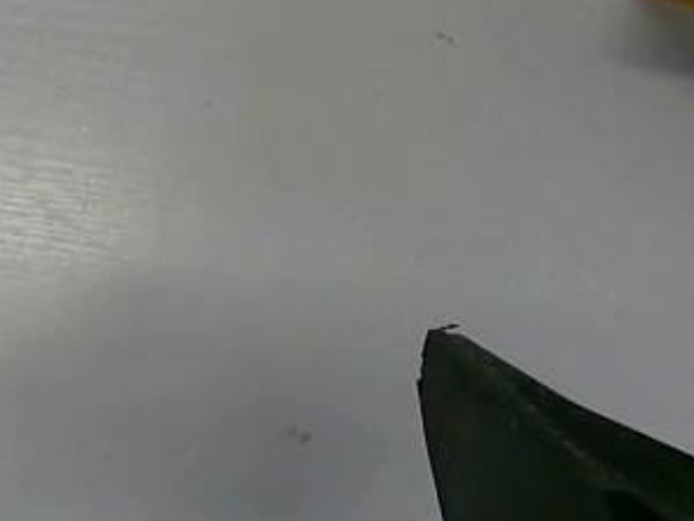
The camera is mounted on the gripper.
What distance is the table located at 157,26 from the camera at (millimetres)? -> Around 330 millimetres.
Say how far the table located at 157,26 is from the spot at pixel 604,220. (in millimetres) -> Around 187 millimetres.
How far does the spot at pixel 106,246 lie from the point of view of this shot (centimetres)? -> Around 32.4 centimetres.
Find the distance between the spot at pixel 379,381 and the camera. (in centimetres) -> Around 35.0 centimetres.
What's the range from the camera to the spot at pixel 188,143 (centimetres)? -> Around 33.3 centimetres.
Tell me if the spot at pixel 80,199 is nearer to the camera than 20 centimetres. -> No.
